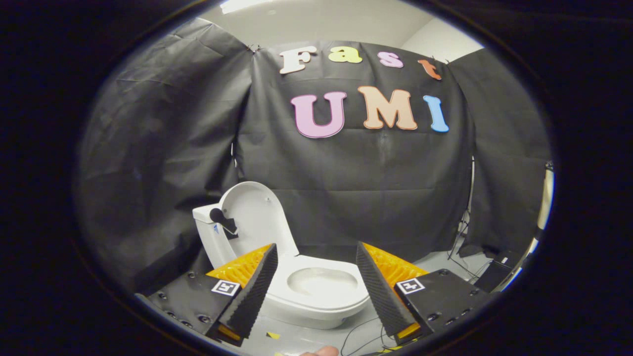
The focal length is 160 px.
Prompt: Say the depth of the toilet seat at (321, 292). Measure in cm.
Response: 50.0 cm

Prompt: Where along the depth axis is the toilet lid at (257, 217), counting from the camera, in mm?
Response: 599 mm

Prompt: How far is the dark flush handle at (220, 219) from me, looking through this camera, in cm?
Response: 39.5 cm

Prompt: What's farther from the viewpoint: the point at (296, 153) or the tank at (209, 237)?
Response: The point at (296, 153)

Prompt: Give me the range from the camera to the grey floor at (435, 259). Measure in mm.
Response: 842 mm

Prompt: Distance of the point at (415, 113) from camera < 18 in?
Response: Nope

